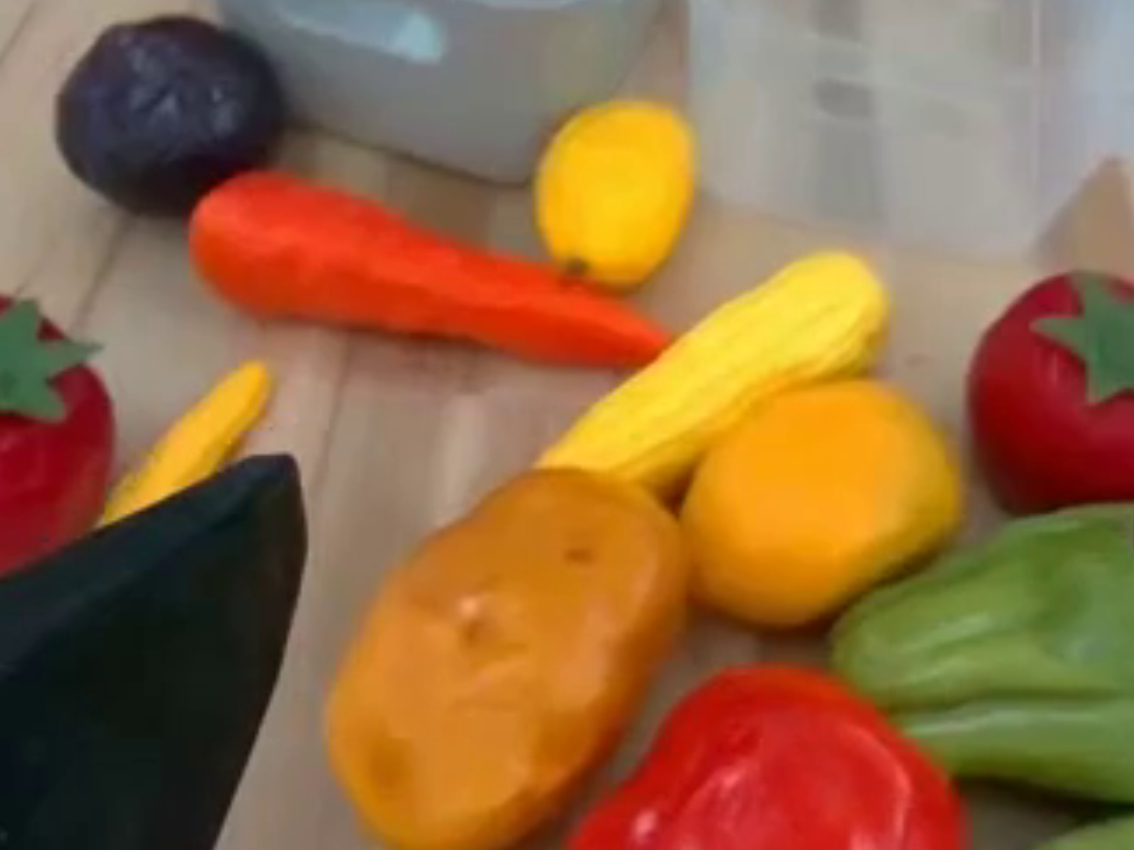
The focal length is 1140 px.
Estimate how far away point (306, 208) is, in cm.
32.3
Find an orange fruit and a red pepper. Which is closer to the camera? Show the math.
Orange fruit: at (831, 494), depth ≈ 26.7 cm
Red pepper: at (785, 827), depth ≈ 20.7 cm
Comparison: 20.7 < 26.7
Closer to the camera: red pepper
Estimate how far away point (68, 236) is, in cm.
35.5
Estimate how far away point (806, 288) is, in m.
0.316
